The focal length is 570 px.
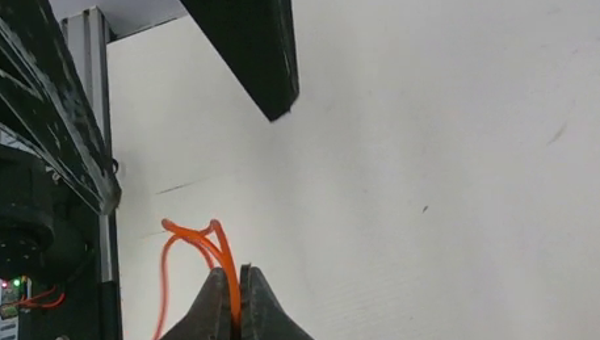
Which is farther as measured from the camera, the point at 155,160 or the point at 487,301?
the point at 155,160

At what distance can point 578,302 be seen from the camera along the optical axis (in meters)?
0.415

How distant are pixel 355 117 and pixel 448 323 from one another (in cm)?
19.9

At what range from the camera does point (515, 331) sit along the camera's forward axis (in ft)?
1.359

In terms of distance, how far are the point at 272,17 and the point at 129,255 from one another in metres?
0.368

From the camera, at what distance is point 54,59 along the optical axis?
143 millimetres

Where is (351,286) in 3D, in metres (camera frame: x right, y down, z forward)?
(0.040, 0.093, 0.452)

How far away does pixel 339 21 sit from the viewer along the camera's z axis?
58.0cm

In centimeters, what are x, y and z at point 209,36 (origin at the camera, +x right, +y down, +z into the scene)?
(-3.6, -5.2, 22.4)

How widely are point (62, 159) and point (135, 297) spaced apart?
347mm

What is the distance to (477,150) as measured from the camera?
1.590 ft

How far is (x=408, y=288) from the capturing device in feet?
1.454

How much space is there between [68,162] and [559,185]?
15.58 inches

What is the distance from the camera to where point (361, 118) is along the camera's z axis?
52.2 centimetres

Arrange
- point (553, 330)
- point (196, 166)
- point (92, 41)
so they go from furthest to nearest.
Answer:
point (92, 41)
point (196, 166)
point (553, 330)

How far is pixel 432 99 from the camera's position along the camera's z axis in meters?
0.517

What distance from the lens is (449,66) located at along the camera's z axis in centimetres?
52.8

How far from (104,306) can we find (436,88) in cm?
35.5

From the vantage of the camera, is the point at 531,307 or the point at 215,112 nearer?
the point at 531,307

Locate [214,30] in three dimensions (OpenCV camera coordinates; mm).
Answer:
(-33, -53, 221)

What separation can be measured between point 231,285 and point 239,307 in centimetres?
1.4

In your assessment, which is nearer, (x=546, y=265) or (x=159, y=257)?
(x=546, y=265)

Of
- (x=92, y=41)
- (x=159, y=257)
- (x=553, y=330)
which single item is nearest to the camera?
(x=553, y=330)
